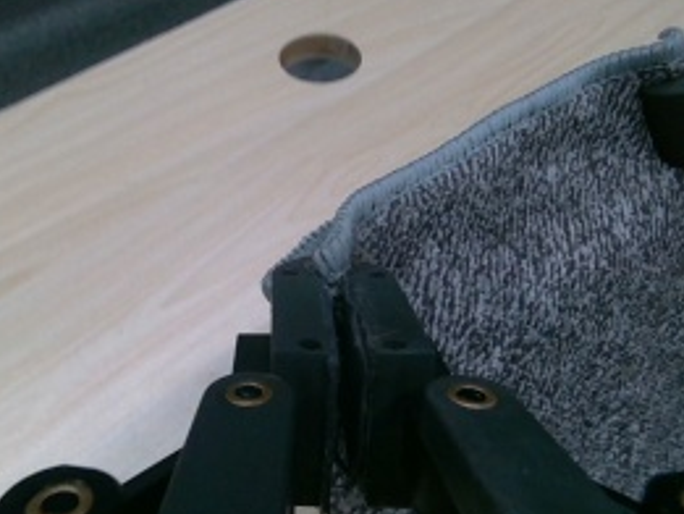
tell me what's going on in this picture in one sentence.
a black robot gripper is pinching the edge of a speckled grey cloth over a light wooden surface with a hole in it.
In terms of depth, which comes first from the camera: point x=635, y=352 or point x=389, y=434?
point x=389, y=434
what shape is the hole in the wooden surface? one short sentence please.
the hole is round.
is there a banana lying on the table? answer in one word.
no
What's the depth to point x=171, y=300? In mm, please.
243 millimeters
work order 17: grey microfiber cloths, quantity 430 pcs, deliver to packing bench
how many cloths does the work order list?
430 pcs
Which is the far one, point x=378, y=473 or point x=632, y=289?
point x=632, y=289
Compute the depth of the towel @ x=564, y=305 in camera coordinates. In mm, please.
149 millimeters
